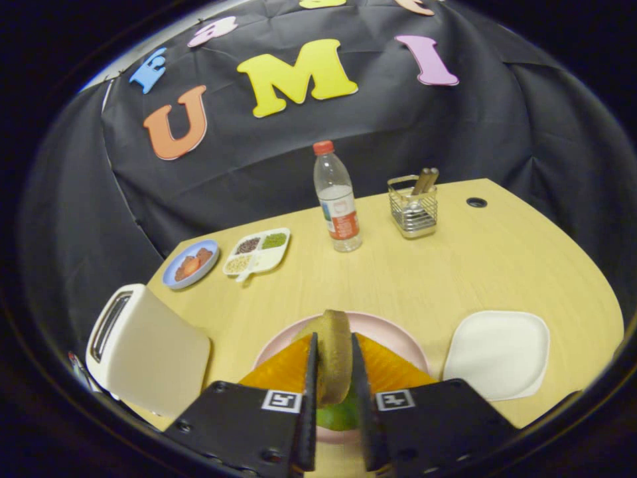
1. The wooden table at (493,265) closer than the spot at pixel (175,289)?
Yep
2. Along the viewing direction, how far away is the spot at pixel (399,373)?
0.079 metres
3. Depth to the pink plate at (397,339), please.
0.218 metres
